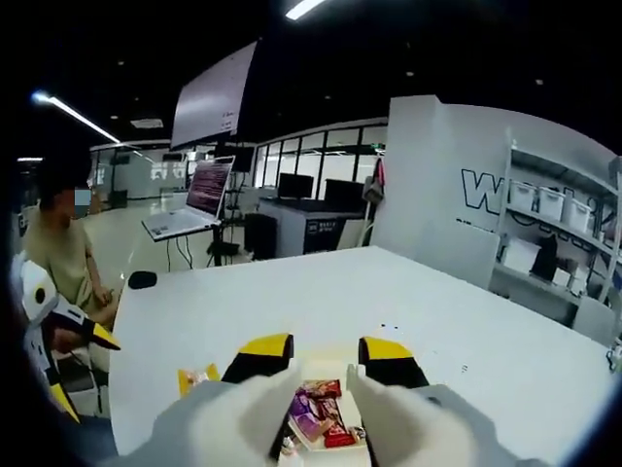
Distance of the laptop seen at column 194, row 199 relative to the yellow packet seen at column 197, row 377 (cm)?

About 75.9 cm.

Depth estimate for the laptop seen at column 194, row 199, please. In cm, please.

About 75.1 cm.

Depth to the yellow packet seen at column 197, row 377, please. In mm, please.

About 215 mm.

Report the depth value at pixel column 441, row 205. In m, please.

About 2.166 m.

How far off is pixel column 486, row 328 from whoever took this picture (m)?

About 0.431 m.

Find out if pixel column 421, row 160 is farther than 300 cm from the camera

Nope.

